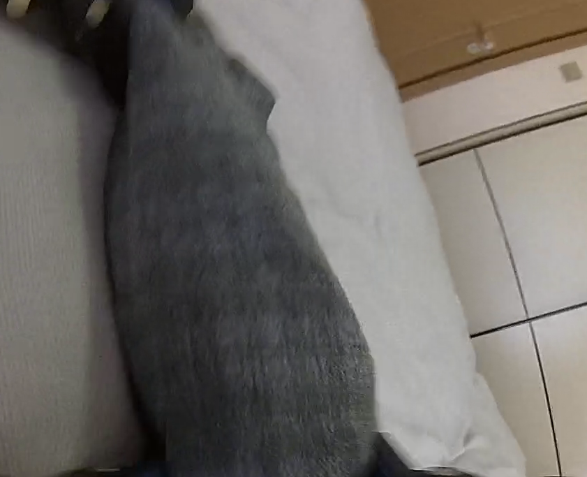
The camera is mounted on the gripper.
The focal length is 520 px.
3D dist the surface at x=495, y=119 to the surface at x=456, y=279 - 0.73 m
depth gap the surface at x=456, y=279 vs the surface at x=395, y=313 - 1.67 m
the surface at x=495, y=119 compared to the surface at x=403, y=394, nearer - the surface at x=403, y=394
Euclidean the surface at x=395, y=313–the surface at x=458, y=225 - 1.80 m
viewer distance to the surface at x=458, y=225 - 2.17 m
